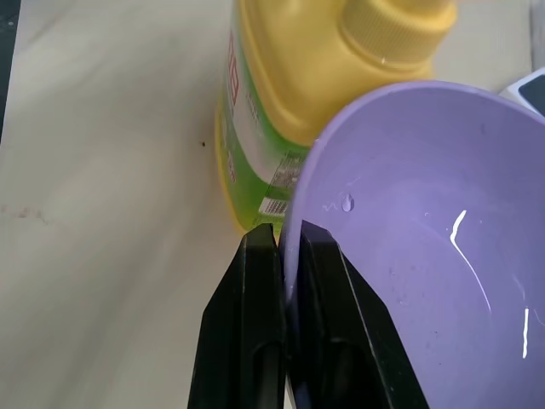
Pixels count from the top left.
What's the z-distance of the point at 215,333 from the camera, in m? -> 0.060 m
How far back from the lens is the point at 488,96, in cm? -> 11.0 cm
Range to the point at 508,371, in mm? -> 126 mm
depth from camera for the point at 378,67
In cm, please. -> 10.0 cm
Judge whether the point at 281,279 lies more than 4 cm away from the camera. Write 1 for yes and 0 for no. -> 1
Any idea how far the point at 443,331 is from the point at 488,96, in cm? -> 8.6 cm
